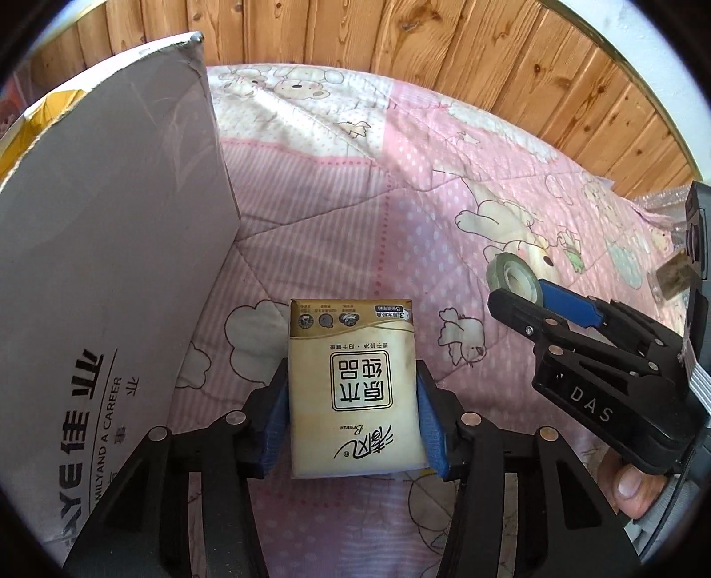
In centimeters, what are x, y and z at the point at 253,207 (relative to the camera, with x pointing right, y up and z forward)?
(-6.5, 5.7, 16.6)

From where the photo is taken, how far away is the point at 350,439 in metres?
0.091

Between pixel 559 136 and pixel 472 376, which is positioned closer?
pixel 472 376

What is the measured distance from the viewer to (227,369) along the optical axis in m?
0.125

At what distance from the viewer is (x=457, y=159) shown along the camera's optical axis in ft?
0.722

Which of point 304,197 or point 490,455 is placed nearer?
point 490,455

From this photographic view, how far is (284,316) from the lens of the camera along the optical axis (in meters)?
0.141

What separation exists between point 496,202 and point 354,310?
6.93 inches

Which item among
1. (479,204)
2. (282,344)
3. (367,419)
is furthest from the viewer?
(479,204)

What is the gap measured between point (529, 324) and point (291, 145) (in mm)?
209

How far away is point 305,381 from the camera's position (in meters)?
0.098

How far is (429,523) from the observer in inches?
4.05

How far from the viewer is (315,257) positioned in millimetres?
157

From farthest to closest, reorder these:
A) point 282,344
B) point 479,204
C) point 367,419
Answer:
point 479,204 > point 282,344 > point 367,419

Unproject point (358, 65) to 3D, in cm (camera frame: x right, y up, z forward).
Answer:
(0.9, 30.8, 27.3)

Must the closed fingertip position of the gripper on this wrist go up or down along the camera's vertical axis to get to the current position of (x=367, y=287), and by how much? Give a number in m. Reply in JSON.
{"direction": "up", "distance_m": 0.039}

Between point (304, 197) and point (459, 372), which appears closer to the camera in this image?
point (459, 372)

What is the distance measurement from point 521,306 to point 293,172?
0.566 feet

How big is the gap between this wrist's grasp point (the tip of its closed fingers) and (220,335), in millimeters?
70

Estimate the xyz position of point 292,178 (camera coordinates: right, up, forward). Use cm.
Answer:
(-4.2, 8.2, 18.0)

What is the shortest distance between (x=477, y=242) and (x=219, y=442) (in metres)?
0.191

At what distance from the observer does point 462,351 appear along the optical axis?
147 mm

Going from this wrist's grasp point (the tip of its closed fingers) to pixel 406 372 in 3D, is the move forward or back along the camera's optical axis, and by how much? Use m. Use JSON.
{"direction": "back", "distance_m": 0.028}

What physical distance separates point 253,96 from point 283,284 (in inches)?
9.28

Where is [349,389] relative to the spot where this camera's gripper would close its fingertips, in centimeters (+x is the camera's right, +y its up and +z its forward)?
(-0.1, 0.0, -3.3)

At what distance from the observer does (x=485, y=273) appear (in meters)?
0.167

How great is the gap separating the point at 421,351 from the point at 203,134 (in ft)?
0.482
